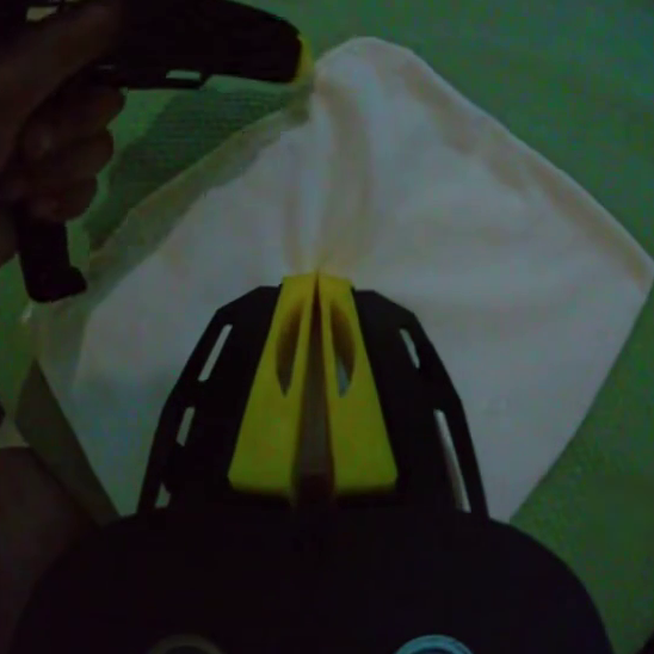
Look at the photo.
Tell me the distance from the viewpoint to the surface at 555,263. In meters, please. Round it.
Estimated at 0.21 m.
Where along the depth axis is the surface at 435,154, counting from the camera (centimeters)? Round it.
About 23 cm from the camera.
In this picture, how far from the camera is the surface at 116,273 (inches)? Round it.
9 in from the camera.
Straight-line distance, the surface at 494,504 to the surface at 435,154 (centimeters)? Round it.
They're about 25 cm apart.
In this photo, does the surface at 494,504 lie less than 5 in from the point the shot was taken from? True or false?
false
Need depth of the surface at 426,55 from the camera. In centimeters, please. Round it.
About 26 cm.
